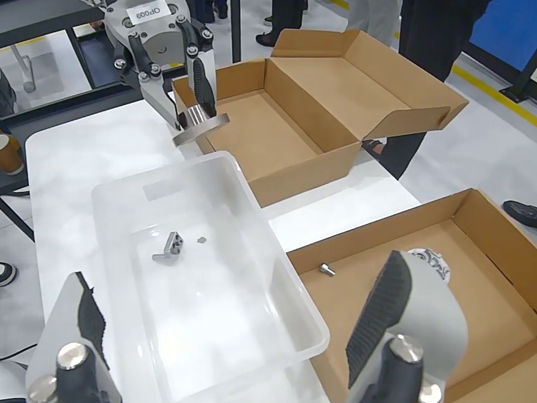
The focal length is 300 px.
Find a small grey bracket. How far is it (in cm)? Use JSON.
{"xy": [170, 247], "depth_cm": 42.9}
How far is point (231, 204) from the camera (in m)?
0.462
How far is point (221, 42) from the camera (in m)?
1.925
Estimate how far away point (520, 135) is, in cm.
157.4
